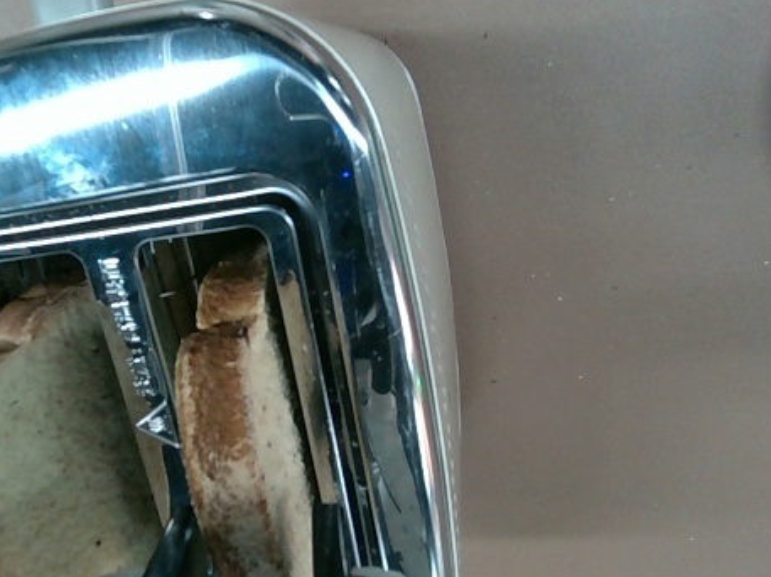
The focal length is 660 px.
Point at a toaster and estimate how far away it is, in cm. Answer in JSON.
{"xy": [103, 149], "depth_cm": 15.9}
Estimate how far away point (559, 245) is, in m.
0.32
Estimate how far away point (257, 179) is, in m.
0.15
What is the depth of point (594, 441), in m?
0.35
